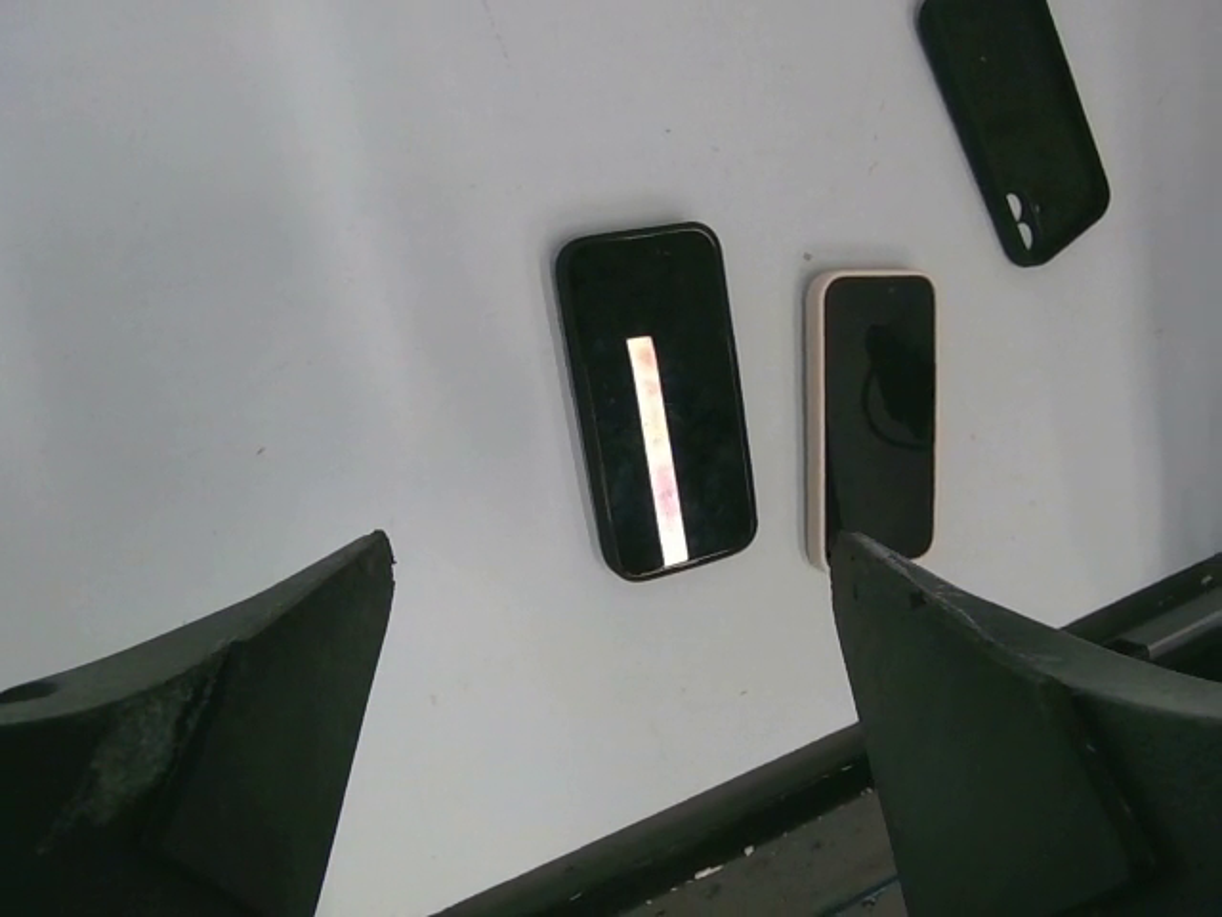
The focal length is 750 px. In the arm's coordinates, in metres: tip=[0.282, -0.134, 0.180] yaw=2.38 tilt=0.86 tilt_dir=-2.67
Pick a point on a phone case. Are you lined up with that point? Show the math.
Phone case: pixel (995, 52)
Going straight down, the gripper lands at: (464, 476)
Offset right in the picture ≈ 0.272 m
Offset up in the picture ≈ 0.209 m
Picture right, in the arm's axes = (cos(yaw), sin(yaw)) = (cos(2.38), sin(2.38)) = (-0.724, 0.690)
Picture up, in the arm's axes = (-sin(yaw), cos(yaw)) = (-0.690, -0.724)
Move = offset right × picture right + offset up × picture up = 0.272 × (-0.724, 0.690) + 0.209 × (-0.690, -0.724) = (-0.341, 0.036) m
Target = tip + move = (0.282, -0.134) + (-0.341, 0.036) = (-0.059, -0.098) m
Distance to move = √((-0.341)² + 0.036²) = 0.343 m
Lined up (within 0.02 m)? 0.343 ≥ 0.02, so no
